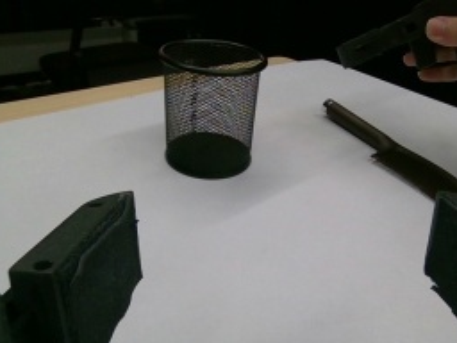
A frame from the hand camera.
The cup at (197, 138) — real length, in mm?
126mm
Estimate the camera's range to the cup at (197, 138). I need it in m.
0.329m
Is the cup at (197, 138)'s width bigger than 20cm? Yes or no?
no
